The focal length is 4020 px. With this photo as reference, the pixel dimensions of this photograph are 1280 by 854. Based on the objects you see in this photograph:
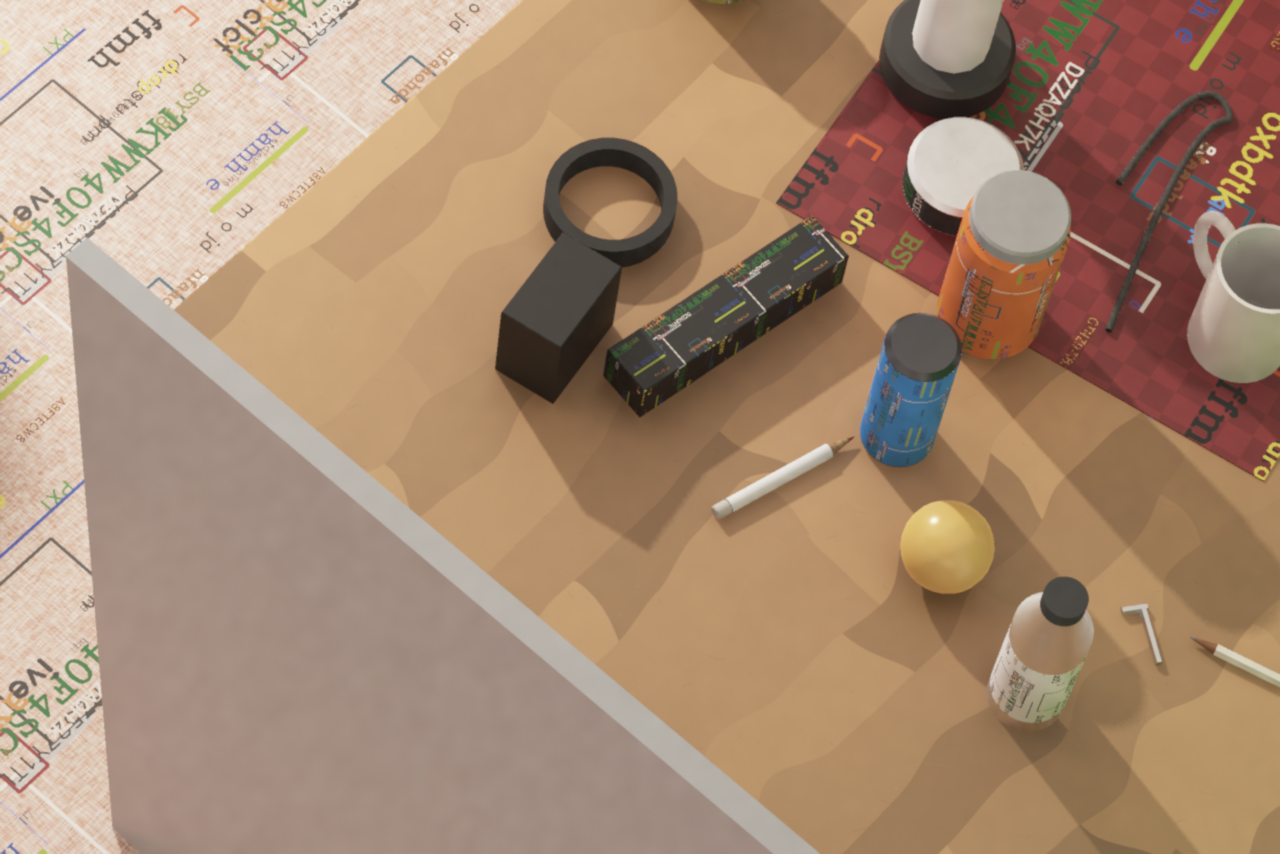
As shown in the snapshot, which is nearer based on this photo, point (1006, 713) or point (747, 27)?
point (1006, 713)

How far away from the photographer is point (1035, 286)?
2777mm

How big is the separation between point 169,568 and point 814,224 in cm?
53.5

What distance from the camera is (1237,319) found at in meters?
2.807

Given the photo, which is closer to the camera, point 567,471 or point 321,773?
point 567,471

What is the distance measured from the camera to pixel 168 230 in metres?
3.814

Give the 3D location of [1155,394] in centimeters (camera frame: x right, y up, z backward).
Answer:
(36.7, 2.3, -286.6)

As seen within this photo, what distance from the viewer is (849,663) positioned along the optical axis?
9.016 ft

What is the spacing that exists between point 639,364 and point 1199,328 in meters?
0.403

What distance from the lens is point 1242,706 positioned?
2758 millimetres

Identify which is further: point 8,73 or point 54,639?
point 8,73

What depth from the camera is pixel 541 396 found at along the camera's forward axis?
282.3cm

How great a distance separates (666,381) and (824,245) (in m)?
0.158

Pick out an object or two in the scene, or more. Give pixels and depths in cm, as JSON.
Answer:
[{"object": "pen", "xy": [777, 478], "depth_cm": 279.9}, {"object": "jar", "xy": [1005, 263], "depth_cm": 275.3}]

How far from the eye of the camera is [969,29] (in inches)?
113.72

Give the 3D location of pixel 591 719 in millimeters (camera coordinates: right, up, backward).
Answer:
(-31, -186, -2559)

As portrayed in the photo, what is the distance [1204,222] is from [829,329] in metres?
0.276

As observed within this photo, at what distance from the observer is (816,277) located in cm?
284.5
